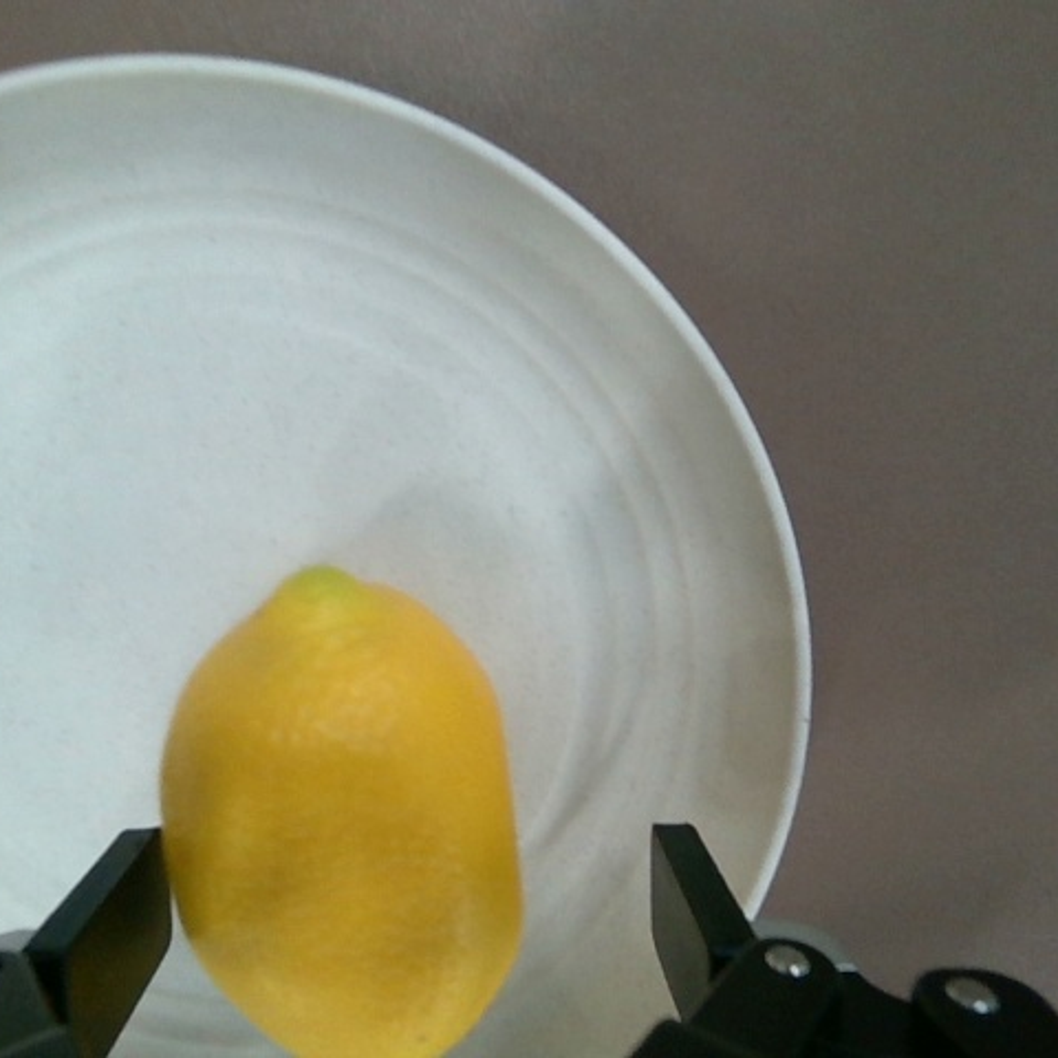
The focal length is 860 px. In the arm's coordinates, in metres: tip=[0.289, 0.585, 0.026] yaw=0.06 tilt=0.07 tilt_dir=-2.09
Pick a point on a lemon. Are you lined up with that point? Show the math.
Lemon: pixel (342, 840)
Spot straight below the gripper: (410, 842)
Error right in the picture ≈ -0.008 m
Error up in the picture ≈ 0.015 m
Picture right, in the arm's axes = (cos(yaw), sin(yaw)) = (cos(0.06), sin(0.06)) = (0.998, 0.060)
Picture up, in the arm's axes = (-sin(yaw), cos(yaw)) = (-0.060, 0.998)
Move = error right × picture right + error up × picture up = -0.008 × (0.998, 0.060) + 0.015 × (-0.060, 0.998) = (-0.009, 0.014) m
Goal = tip + move = (0.289, 0.585) + (-0.009, 0.014) = (0.280, 0.599) m
Distance to move = √((-0.009)² + 0.014²) = 0.017 m
Lined up (within 0.02 m)? 0.017 < 0.02, so yes
